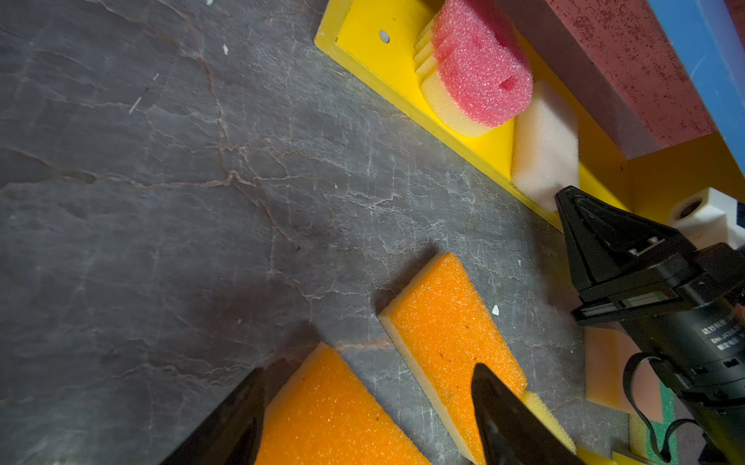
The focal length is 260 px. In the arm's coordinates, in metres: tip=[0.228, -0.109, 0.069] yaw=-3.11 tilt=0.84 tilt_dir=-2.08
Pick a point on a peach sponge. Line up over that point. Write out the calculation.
Peach sponge: pixel (608, 362)
Where the gripper would land: (321, 357)
Error right in the picture ~ 0.309 m
Error up in the picture ~ -0.036 m
Picture right, in the arm's axes = (cos(yaw), sin(yaw)) = (cos(-3.11), sin(-3.11)) = (-1.000, -0.032)
Picture up, in the arm's axes = (-sin(yaw), cos(yaw)) = (0.032, -1.000)
Move = error right * picture right + error up * picture up = 0.309 * (-1.000, -0.032) + (-0.036) * (0.032, -1.000) = (-0.310, 0.026) m
Goal = tip + move = (0.228, -0.109) + (-0.310, 0.026) = (-0.082, -0.083) m
Distance to move = sqrt((-0.310)**2 + 0.026**2) = 0.311 m
Already lined up (within 0.02 m)? 0.311 >= 0.02, so no
